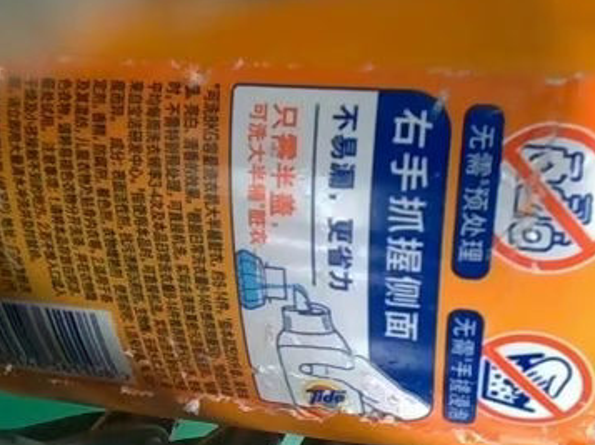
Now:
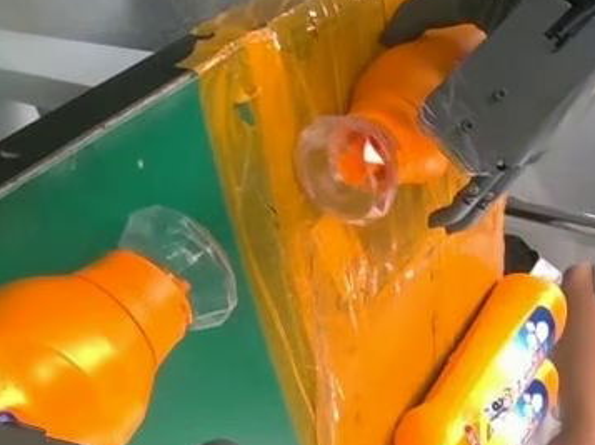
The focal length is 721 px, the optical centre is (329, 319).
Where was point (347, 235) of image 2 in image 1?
hidden
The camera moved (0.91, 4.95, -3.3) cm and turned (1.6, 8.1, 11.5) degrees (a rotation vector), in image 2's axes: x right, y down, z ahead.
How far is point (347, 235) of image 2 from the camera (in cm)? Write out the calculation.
Same point in image 1: hidden, so can't triangulate
Estimated depth ~ 47.5 cm
